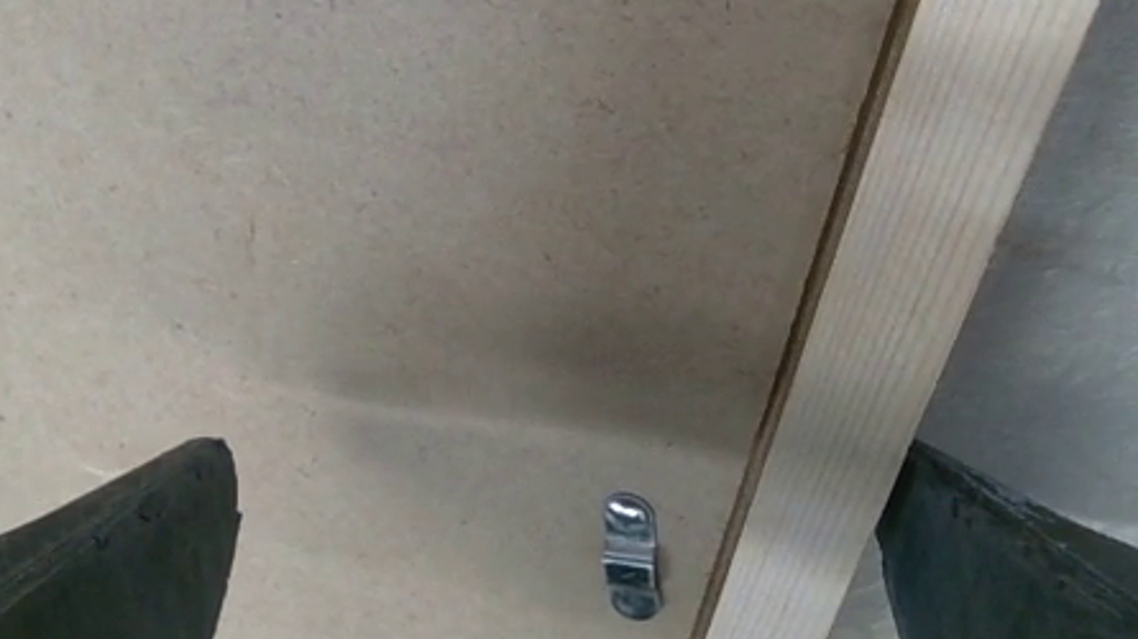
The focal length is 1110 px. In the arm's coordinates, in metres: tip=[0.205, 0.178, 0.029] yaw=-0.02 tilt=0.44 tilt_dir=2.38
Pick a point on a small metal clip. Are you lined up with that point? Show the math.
Small metal clip: pixel (630, 520)
Going straight down, the gripper lands at: (575, 425)
Error right in the image ≈ 0.008 m
Error up in the image ≈ -0.016 m
Image right, in the arm's axes = (cos(yaw), sin(yaw)) = (cos(-0.02), sin(-0.02)) = (1.000, -0.020)
Image up, in the arm's axes = (-sin(yaw), cos(yaw)) = (0.020, 1.000)
Move = error right × image right + error up × image up = 0.008 × (1.000, -0.020) + (-0.016) × (0.020, 1.000) = (0.008, -0.016) m
Goal = tip + move = (0.205, 0.178) + (0.008, -0.016) = (0.213, 0.162) m
Distance to move = √(0.008² + (-0.016)²) = 0.018 m
Lined up (within 0.02 m)? 0.018 < 0.02, so yes
